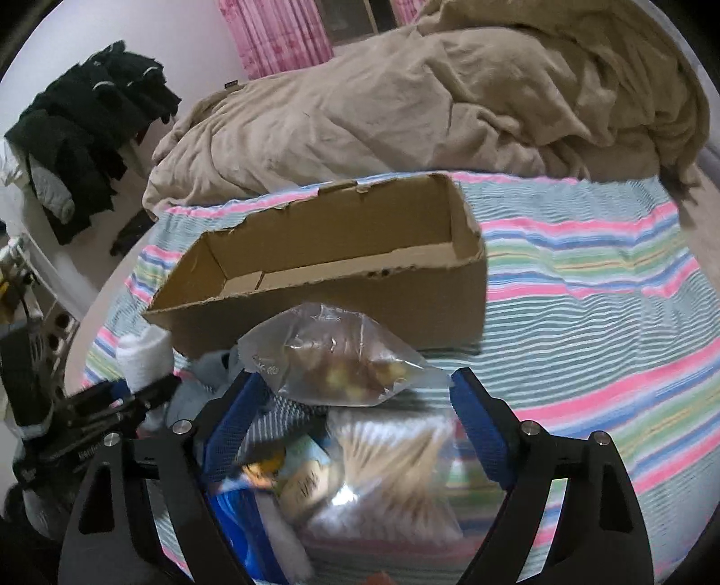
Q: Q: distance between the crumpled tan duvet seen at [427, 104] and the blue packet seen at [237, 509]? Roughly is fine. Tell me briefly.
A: Around 0.39 m.
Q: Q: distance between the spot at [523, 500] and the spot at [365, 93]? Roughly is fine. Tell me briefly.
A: Around 0.39 m.
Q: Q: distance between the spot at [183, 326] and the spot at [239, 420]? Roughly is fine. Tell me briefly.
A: Around 0.14 m.
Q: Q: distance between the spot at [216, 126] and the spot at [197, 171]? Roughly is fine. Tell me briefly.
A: Around 0.11 m.
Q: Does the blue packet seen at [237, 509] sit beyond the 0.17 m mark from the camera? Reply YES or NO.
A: NO
